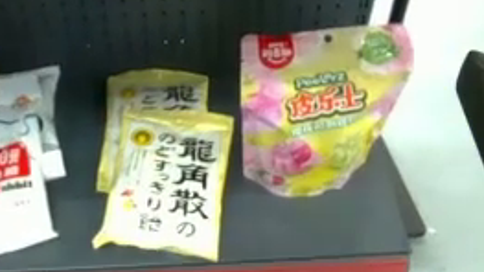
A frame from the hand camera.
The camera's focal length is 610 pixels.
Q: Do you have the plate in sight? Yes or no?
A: No.
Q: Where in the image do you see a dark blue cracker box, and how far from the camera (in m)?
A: There isn't a dark blue cracker box in this view.
Q: Does this frame include the yellow packet? Yes or no?
A: Yes.
